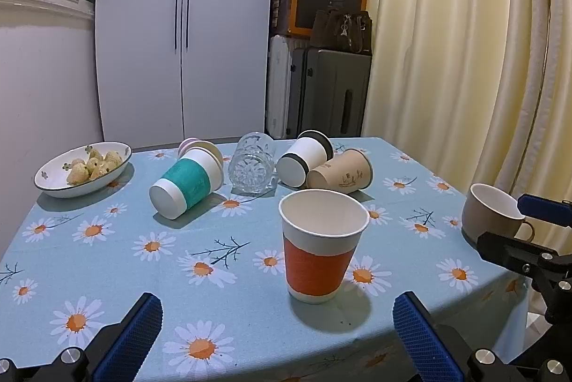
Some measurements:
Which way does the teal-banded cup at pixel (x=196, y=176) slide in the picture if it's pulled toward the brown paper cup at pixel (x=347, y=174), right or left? right
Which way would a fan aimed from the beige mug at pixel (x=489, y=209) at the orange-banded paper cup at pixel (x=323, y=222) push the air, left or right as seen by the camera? left
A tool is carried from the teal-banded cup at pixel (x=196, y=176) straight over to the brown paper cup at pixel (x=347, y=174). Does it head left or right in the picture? right
